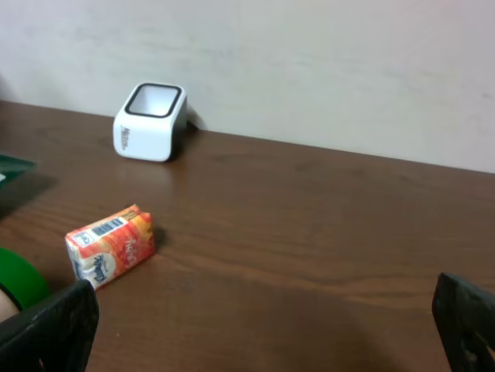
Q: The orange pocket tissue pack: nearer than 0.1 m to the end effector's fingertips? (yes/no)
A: No.
